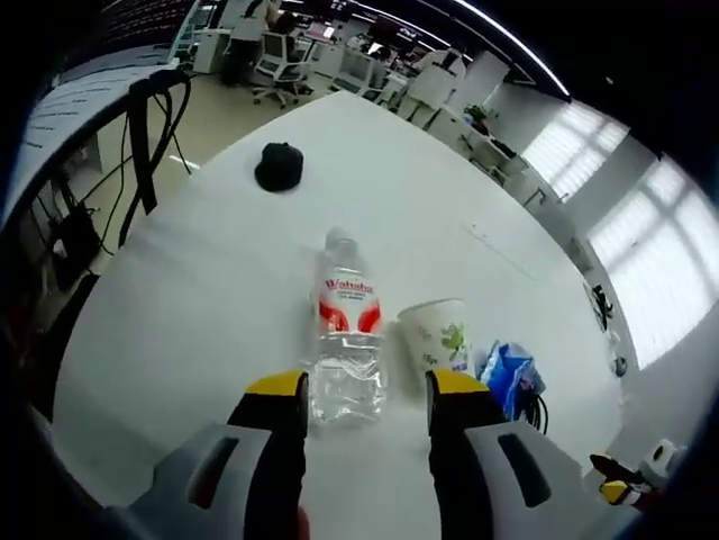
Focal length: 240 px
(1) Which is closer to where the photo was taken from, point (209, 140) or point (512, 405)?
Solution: Point (512, 405)
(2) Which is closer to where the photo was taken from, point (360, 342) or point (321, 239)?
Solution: Point (360, 342)
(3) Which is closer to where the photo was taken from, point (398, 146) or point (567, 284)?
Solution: Point (398, 146)
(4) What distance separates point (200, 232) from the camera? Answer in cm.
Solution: About 19.7 centimeters
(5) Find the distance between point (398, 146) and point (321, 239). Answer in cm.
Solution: About 43.5 centimeters
